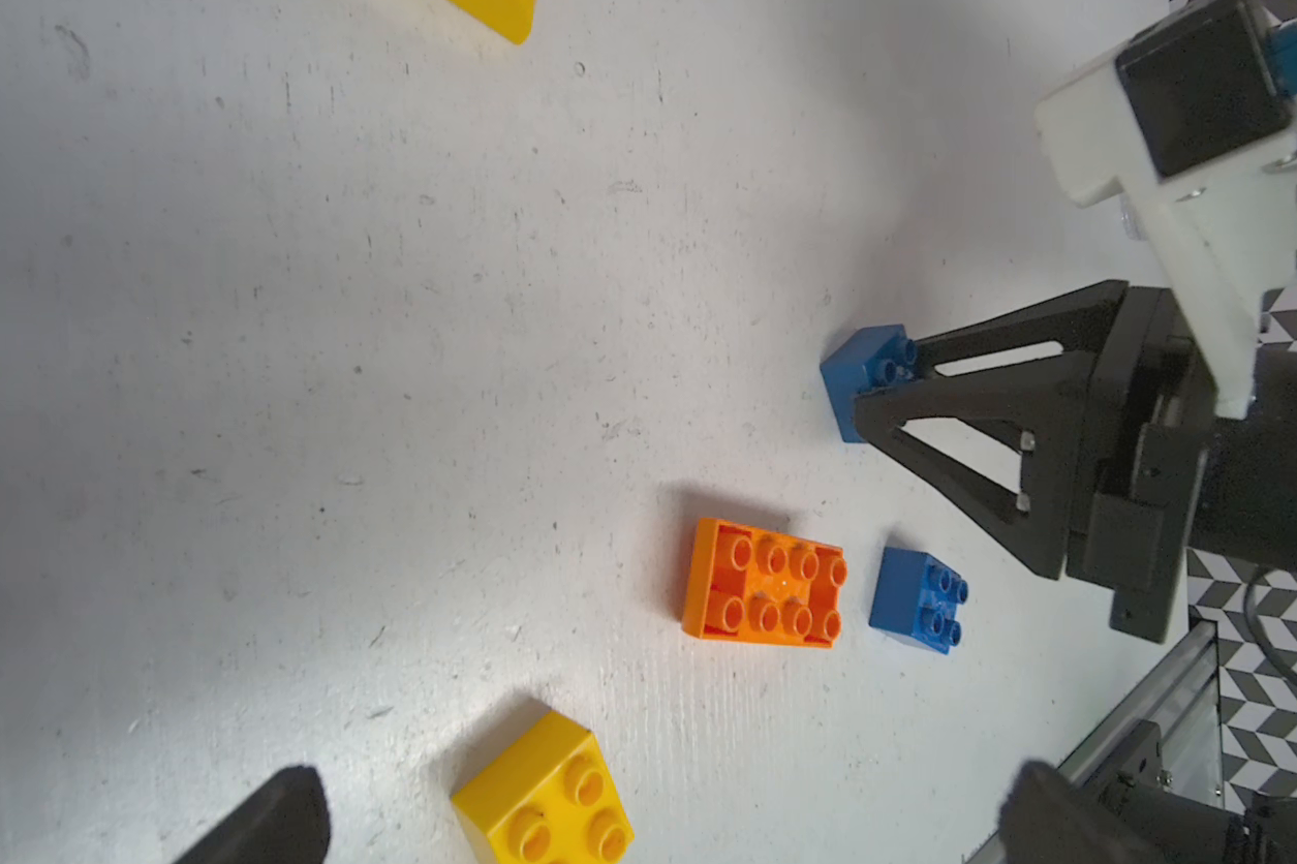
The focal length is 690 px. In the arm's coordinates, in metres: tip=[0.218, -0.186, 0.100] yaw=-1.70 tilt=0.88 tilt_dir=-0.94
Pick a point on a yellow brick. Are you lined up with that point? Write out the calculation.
Yellow brick: at (544, 818)
Going straight down, the gripper lands at: (380, 644)
Gap right in the picture ≈ 0.033 m
Gap up in the picture ≈ -0.039 m
Picture right, in the arm's axes = (cos(yaw), sin(yaw)) = (cos(-1.70), sin(-1.70)) = (-0.129, -0.992)
Picture up, in the arm's axes = (-sin(yaw), cos(yaw)) = (0.992, -0.129)
Move = gap right · picture right + gap up · picture up = 0.033 · (-0.129, -0.992) + (-0.039) · (0.992, -0.129) = (-0.043, -0.028) m
New position = tip + move = (0.218, -0.186) + (-0.043, -0.028) = (0.175, -0.214) m
Distance to move = √((-0.043)² + (-0.028)²) = 0.051 m
Lined up (within 0.02 m)? 0.051 ≥ 0.02, so no
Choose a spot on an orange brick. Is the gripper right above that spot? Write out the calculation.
Orange brick: at (765, 581)
Going straight down, the gripper lands at: (380, 644)
Gap right in the picture ≈ 0.118 m
Gap up in the picture ≈ 0.002 m
Picture right, in the arm's axes = (cos(yaw), sin(yaw)) = (cos(-1.70), sin(-1.70)) = (-0.129, -0.992)
Picture up, in the arm's axes = (-sin(yaw), cos(yaw)) = (0.992, -0.129)
Move = gap right · picture right + gap up · picture up = 0.118 · (-0.129, -0.992) + 0.002 · (0.992, -0.129) = (-0.013, -0.117) m
New position = tip + move = (0.218, -0.186) + (-0.013, -0.117) = (0.205, -0.303) m
Distance to move = √((-0.013)² + (-0.117)²) = 0.118 m
Lined up (within 0.02 m)? 0.118 ≥ 0.02, so no
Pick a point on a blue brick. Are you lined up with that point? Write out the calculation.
Blue brick: at (923, 589)
Going straight down, the gripper lands at: (380, 644)
Gap right in the picture ≈ 0.211 m
Gap up in the picture ≈ -0.011 m (measured parallel to the ground, though from here the point appears above the landing spot)
Picture right, in the arm's axes = (cos(yaw), sin(yaw)) = (cos(-1.70), sin(-1.70)) = (-0.129, -0.992)
Picture up, in the arm's axes = (-sin(yaw), cos(yaw)) = (0.992, -0.129)
Move = gap right · picture right + gap up · picture up = 0.211 · (-0.129, -0.992) + (-0.011) · (0.992, -0.129) = (-0.038, -0.208) m
New position = tip + move = (0.218, -0.186) + (-0.038, -0.208) = (0.180, -0.394) m
Distance to move = √((-0.038)² + (-0.208)²) = 0.211 m
Lined up (within 0.02 m)? 0.211 ≥ 0.02, so no
